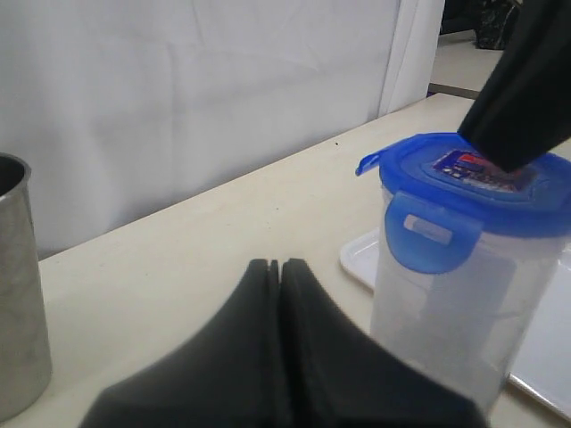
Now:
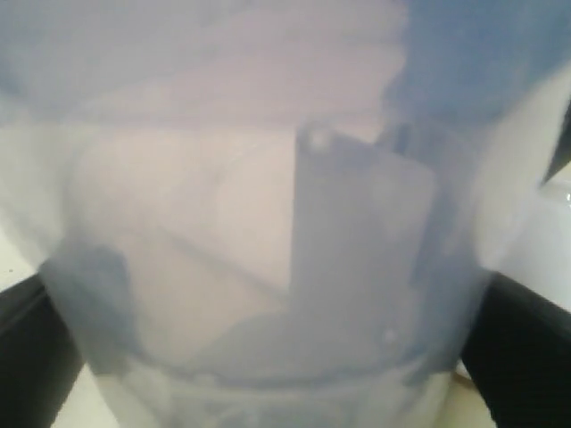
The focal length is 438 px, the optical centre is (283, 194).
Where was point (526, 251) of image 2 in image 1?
out of view
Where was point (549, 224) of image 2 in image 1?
out of view
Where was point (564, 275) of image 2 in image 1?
out of view
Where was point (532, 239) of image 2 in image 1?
out of view
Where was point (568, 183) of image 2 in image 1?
out of view
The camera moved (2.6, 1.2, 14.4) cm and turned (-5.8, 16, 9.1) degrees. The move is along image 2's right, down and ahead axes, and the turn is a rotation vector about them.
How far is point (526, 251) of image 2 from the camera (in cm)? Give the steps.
Same point in image 1: out of view, so can't triangulate
Depth by eye ≈ 24.3 cm
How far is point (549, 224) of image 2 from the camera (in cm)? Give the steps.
Same point in image 1: out of view, so can't triangulate
Depth by eye ≈ 26.3 cm
